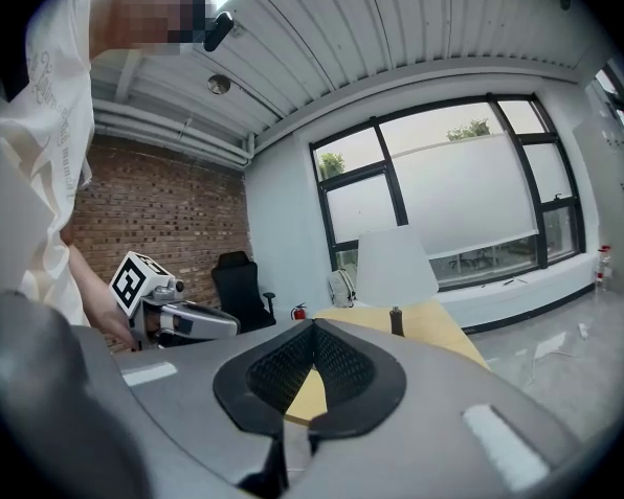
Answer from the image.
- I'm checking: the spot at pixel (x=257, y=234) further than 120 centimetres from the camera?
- yes
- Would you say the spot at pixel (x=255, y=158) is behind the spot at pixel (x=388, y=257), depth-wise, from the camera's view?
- yes
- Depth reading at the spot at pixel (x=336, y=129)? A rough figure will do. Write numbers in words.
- one hundred seventy-four centimetres
